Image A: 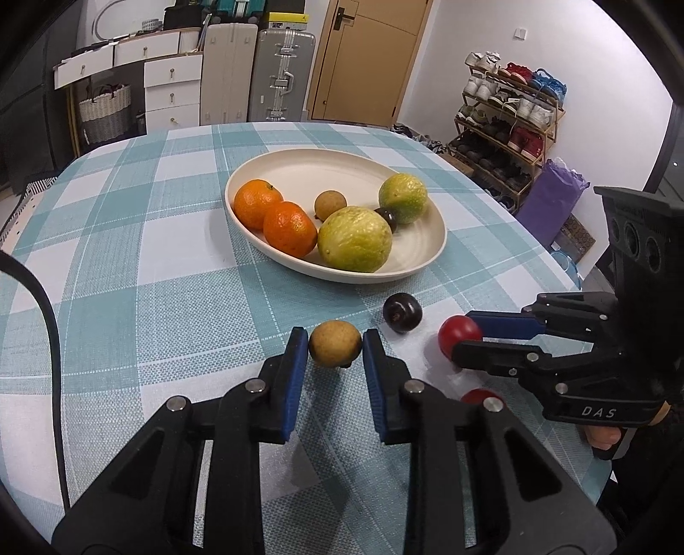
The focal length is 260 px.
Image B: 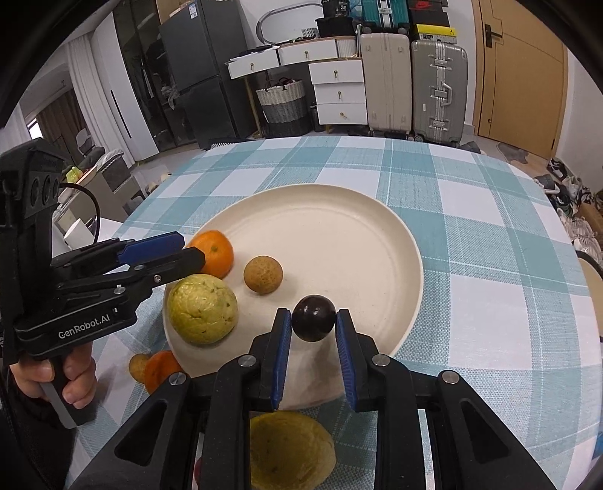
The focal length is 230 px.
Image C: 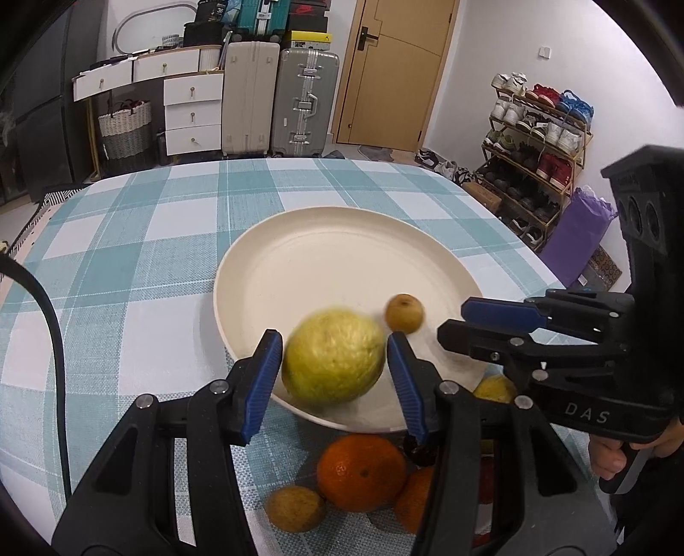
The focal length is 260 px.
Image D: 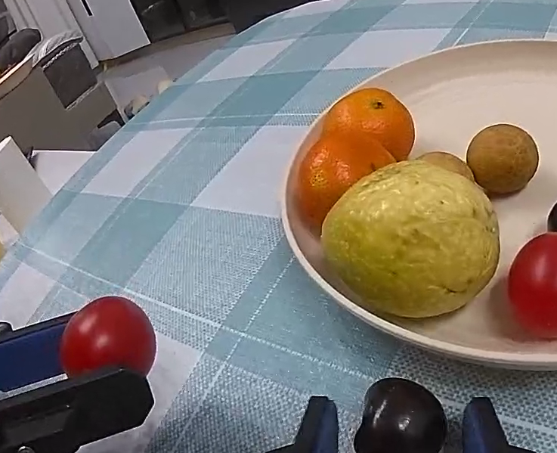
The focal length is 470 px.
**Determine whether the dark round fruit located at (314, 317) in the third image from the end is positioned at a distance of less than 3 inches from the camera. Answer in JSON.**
{"result": false}

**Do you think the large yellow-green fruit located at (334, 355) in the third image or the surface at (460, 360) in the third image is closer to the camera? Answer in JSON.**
{"result": "large yellow-green fruit located at (334, 355) in the third image"}

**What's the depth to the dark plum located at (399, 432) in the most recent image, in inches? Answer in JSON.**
{"result_in": 4.3}

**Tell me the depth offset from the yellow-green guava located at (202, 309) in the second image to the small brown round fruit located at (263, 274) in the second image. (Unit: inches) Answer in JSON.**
{"result_in": 1.1}

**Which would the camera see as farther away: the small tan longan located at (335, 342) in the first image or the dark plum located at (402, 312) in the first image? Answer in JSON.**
{"result": "dark plum"}

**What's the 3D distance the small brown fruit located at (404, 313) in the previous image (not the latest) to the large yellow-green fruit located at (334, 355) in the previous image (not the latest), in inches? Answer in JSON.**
{"result_in": 3.4}

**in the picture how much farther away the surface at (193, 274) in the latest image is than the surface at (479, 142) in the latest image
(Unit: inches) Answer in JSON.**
{"result_in": 2.2}

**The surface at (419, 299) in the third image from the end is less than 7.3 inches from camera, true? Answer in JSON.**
{"result": true}

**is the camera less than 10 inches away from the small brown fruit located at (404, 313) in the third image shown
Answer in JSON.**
{"result": true}

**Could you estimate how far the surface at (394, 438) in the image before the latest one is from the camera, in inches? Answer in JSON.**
{"result_in": 5.5}

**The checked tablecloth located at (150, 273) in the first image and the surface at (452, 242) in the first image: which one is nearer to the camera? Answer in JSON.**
{"result": "checked tablecloth located at (150, 273) in the first image"}

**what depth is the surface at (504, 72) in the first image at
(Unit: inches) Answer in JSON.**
{"result_in": 45.8}

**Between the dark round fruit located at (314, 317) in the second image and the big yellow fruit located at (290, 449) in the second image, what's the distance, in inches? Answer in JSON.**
{"result_in": 2.7}

